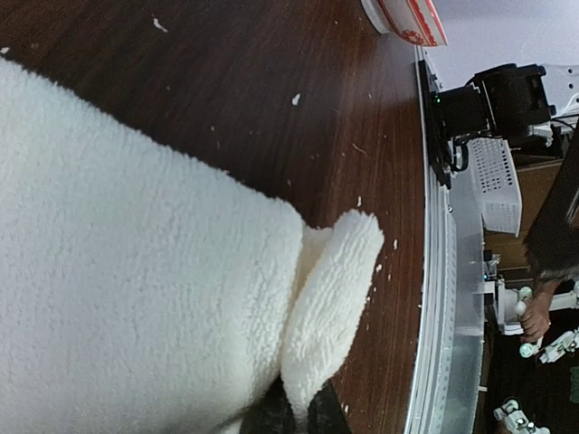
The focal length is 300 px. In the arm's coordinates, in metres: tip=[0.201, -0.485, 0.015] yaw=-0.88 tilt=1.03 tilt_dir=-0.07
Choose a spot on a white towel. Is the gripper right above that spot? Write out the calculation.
White towel: pixel (164, 288)
Where the gripper would land: (279, 379)
Gap right in the image: about -0.048 m
Gap up in the image: about 0.030 m
Image right, in the arm's axes = (cos(yaw), sin(yaw)) = (cos(-0.88), sin(-0.88)) = (0.637, -0.771)
Image up, in the arm's axes = (-sin(yaw), cos(yaw)) = (0.771, 0.637)
Move = gap right * image right + gap up * image up = -0.048 * (0.637, -0.771) + 0.030 * (0.771, 0.637) = (-0.007, 0.056) m
Target = tip + move = (0.201, -0.485) + (-0.007, 0.056) = (0.194, -0.429) m
Distance to move = sqrt((-0.007)^2 + 0.056^2) = 0.056 m
Lined up (within 0.02 m)? 0.056 >= 0.02, so no
